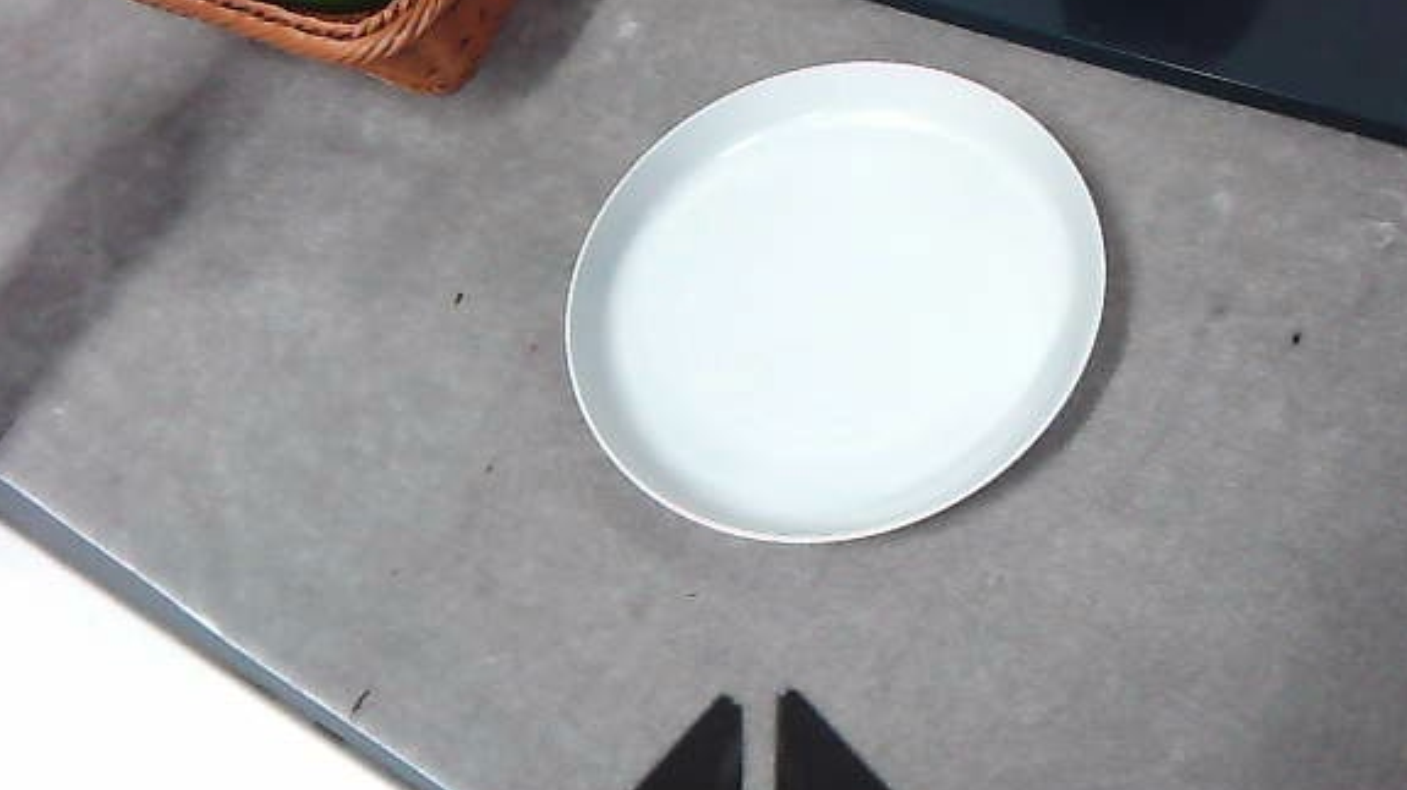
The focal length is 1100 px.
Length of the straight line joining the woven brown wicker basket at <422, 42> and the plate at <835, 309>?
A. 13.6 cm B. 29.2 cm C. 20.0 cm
C. 20.0 cm
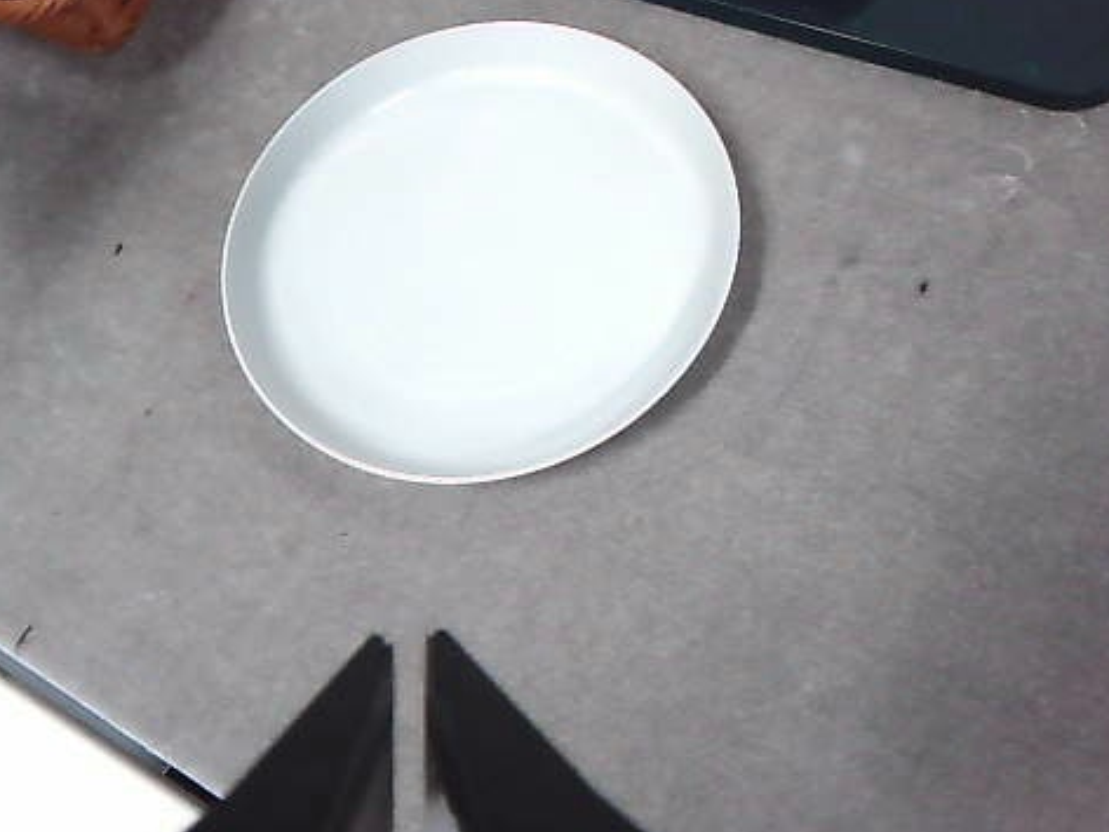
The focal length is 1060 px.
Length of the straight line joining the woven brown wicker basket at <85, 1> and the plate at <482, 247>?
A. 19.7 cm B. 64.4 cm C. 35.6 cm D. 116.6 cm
A. 19.7 cm
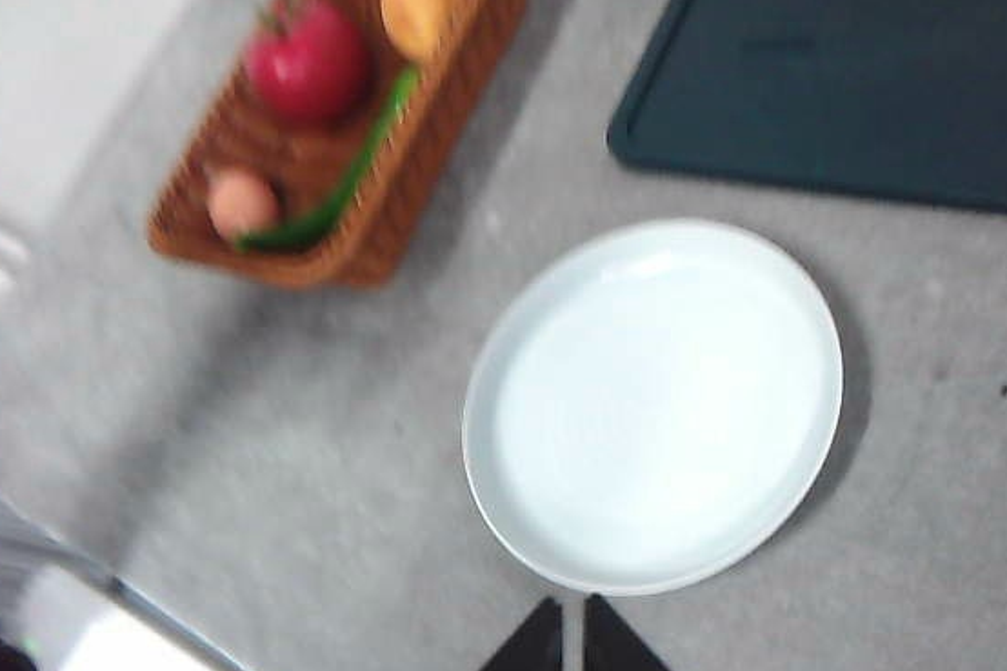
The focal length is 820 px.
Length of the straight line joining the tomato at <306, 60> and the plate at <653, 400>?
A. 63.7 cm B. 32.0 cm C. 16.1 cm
B. 32.0 cm
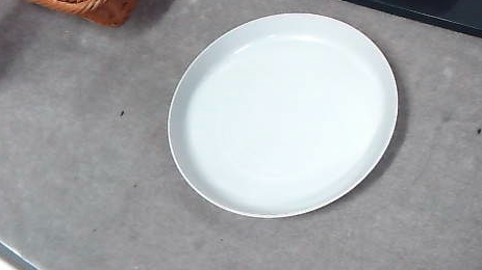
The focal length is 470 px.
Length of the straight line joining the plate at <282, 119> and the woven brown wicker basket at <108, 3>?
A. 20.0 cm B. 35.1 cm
A. 20.0 cm
